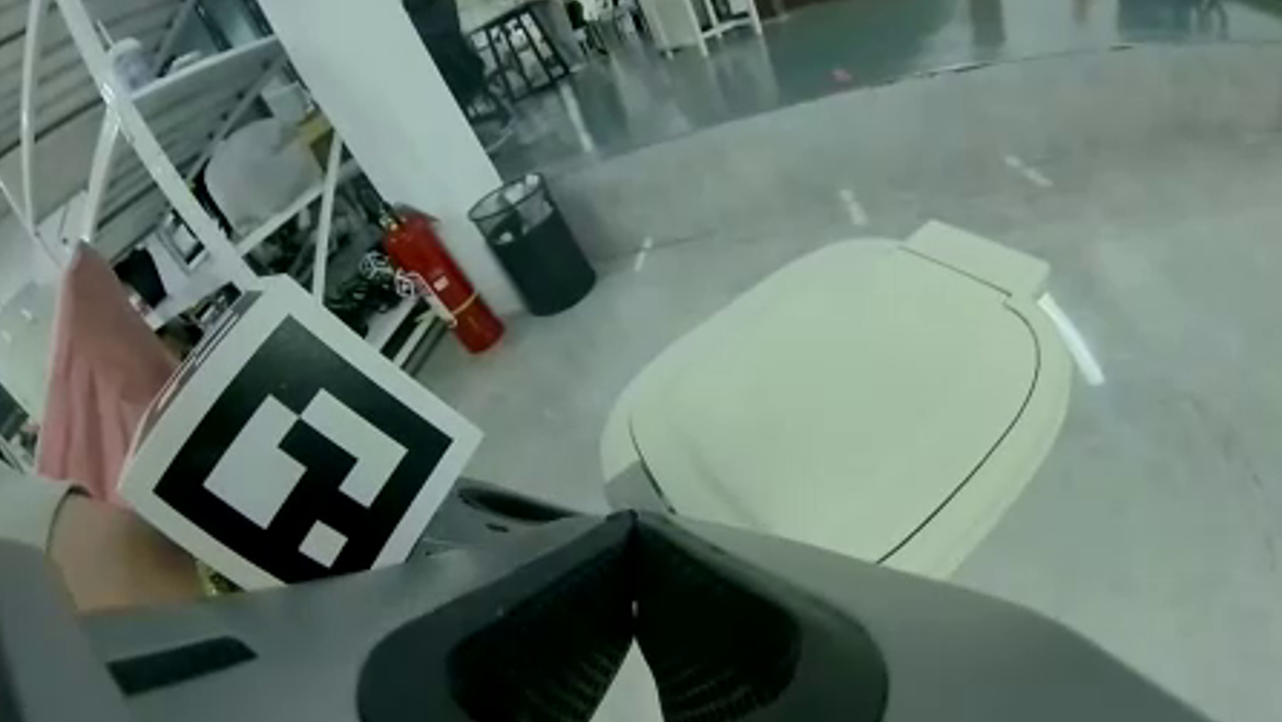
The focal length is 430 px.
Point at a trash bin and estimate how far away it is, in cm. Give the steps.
Position in the image: (521, 225)
Edge pixels: (503, 264), (566, 230)
Size in the image = sqrt((566 - 503)^2 + (264 - 230)^2) = 72 px
True size: about 19.2 cm
Depth = focal length * true size / size in the image = 430 * 19.2 / 72 = 114.7 cm
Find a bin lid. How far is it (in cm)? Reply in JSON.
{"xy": [829, 409], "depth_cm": 22.2}
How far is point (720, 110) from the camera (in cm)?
110.4
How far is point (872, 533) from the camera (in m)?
0.169
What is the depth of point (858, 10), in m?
1.668
